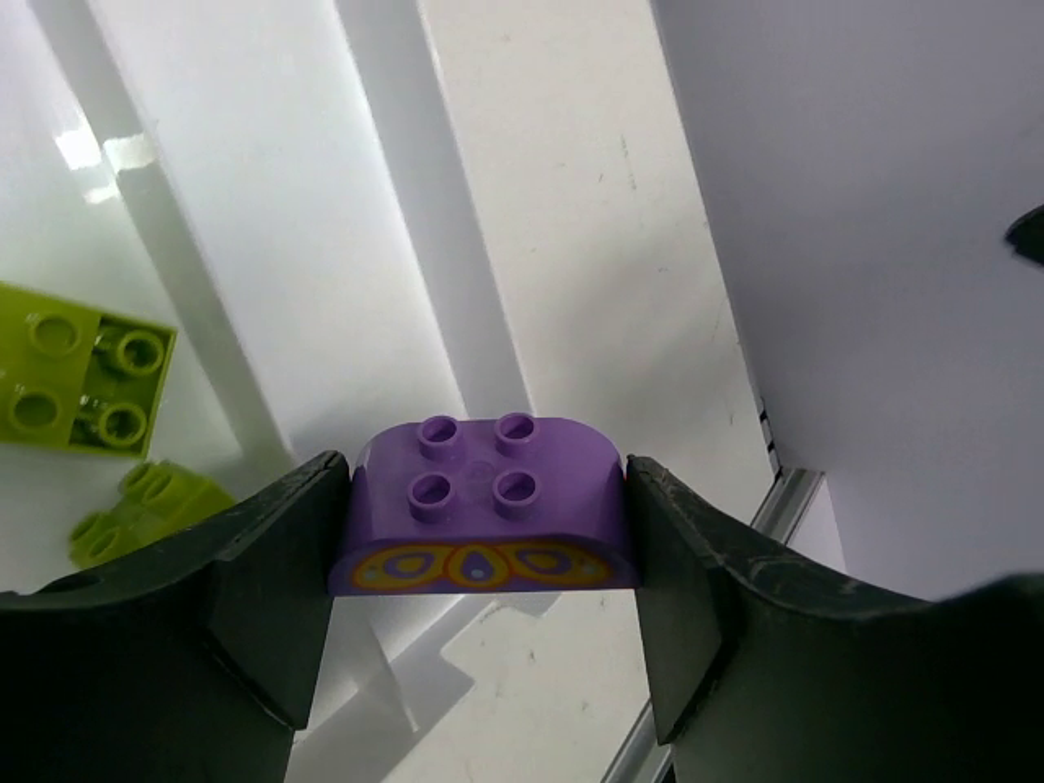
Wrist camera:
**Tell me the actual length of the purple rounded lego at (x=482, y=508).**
54 millimetres

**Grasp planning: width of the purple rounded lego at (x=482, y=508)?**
35 millimetres

